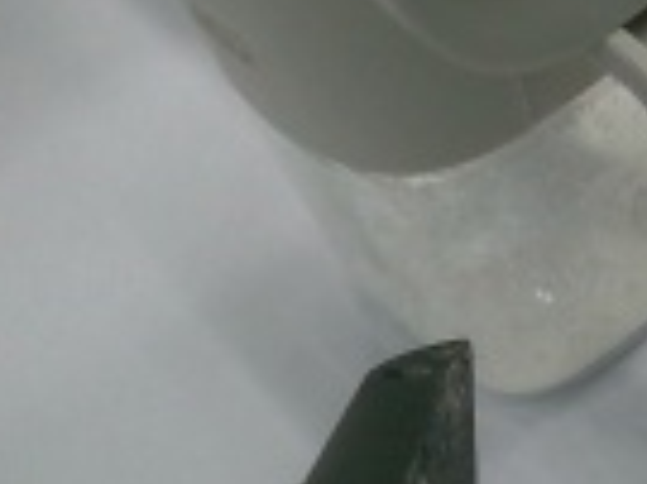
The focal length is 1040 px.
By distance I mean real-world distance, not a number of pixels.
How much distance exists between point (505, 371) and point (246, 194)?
3.53 inches

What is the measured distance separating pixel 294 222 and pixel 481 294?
0.180 ft

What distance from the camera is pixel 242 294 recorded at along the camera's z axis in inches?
9.67

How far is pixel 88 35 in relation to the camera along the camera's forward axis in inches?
13.19

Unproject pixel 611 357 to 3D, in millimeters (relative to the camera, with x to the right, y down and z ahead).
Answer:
(55, 22, 197)

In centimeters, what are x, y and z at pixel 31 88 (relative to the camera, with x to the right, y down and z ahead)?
(-7.8, -4.1, 32.8)

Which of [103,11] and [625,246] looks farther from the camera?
[103,11]

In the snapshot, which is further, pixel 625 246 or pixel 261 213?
pixel 261 213

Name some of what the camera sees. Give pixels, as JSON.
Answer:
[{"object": "jar", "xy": [496, 160]}]

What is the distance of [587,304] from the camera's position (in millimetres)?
207

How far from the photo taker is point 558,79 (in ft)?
0.47

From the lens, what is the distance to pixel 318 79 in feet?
0.48

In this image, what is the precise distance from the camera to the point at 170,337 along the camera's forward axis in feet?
0.81

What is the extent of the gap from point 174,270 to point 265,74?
0.11 metres

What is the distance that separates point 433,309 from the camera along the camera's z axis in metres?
0.22

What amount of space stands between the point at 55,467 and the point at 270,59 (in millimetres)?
120

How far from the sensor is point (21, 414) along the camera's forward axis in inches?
9.75
